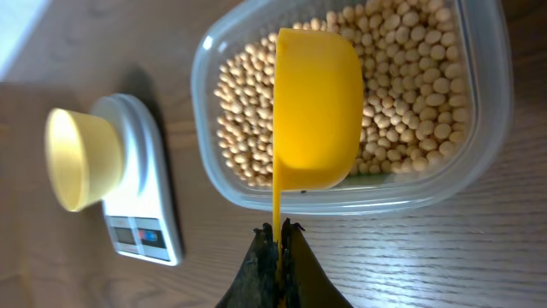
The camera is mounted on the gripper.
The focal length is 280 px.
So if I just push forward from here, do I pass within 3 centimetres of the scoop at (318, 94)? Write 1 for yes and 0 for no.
0
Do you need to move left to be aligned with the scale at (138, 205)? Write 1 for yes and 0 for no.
1
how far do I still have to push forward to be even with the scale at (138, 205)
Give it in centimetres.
approx. 21.7 centimetres
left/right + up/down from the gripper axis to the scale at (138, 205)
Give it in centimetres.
left: 16.9 centimetres, then down: 13.5 centimetres
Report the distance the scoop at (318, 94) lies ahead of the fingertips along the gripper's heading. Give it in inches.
approx. 0.8 inches
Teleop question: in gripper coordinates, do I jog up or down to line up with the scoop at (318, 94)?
up
